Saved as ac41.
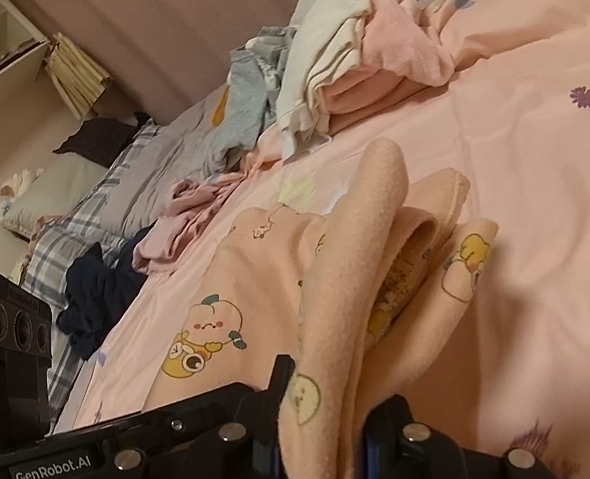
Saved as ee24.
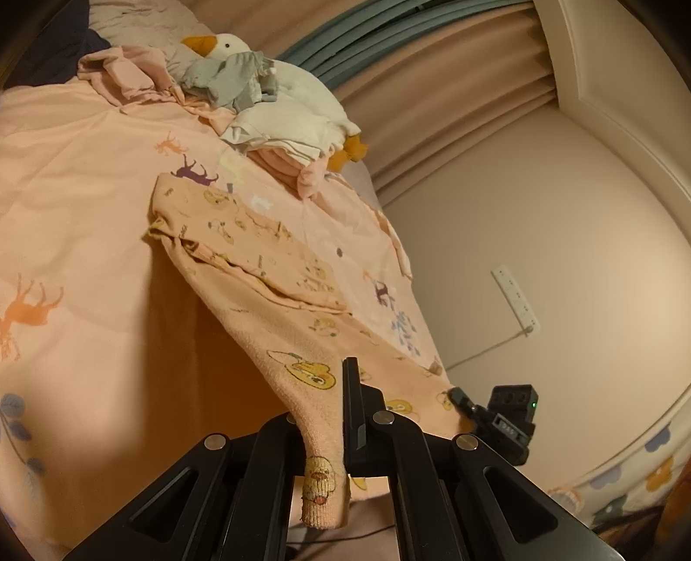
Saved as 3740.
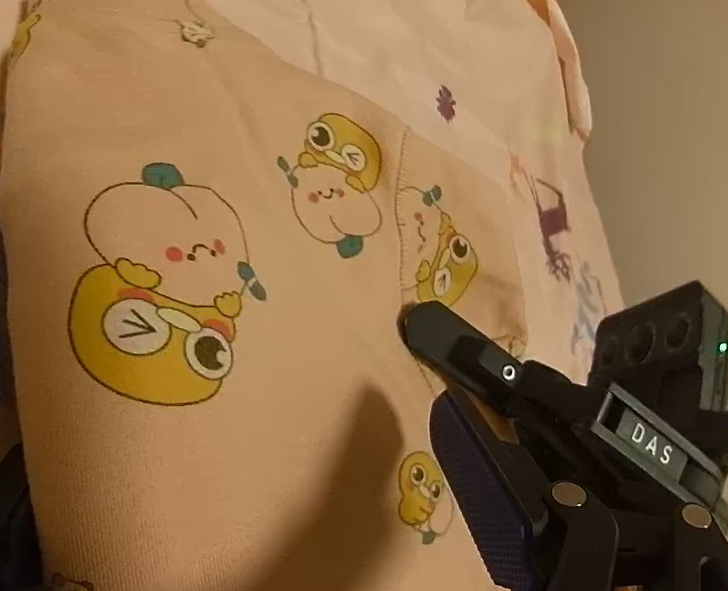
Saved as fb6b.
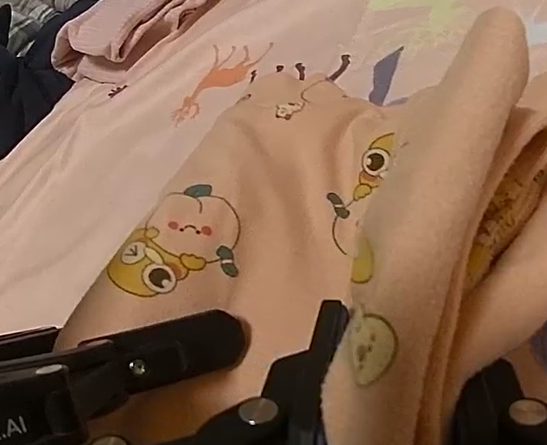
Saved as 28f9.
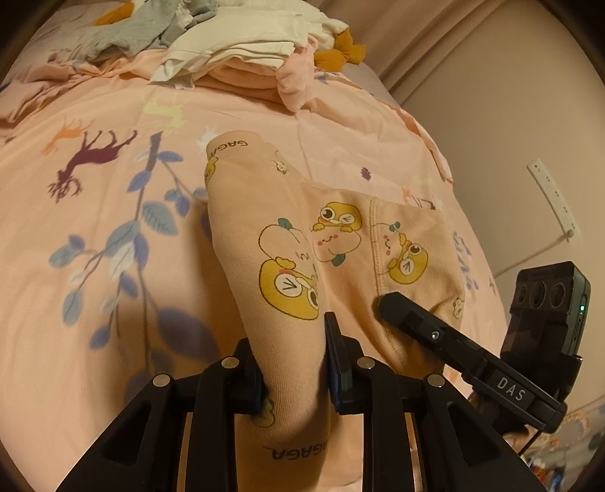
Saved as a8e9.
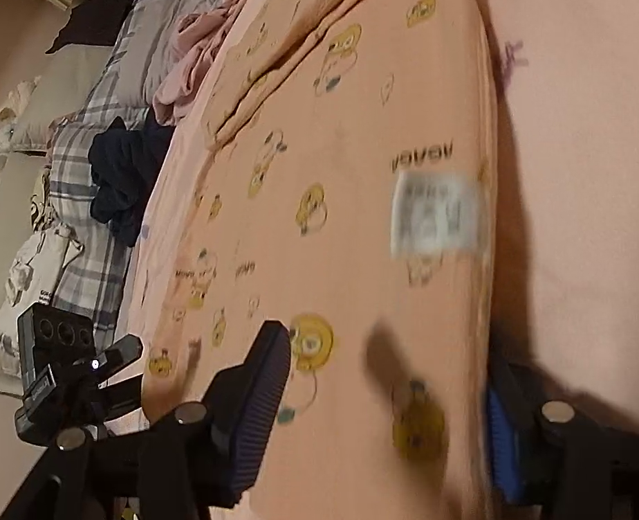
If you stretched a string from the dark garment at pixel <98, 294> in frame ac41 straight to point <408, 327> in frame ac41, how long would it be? 684 mm
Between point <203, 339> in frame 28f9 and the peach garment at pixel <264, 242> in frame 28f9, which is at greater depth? point <203, 339> in frame 28f9
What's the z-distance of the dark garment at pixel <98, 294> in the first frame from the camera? 618 mm
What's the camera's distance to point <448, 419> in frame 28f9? 45 mm
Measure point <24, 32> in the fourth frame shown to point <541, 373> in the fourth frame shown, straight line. 881 mm
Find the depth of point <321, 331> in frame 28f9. 95 mm
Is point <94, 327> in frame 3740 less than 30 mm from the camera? no
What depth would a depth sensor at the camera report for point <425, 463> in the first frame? 62 mm
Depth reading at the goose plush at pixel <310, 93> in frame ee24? 778 mm
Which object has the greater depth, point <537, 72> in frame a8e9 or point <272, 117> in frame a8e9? point <272, 117> in frame a8e9
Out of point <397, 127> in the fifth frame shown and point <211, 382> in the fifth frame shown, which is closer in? point <211, 382> in the fifth frame shown
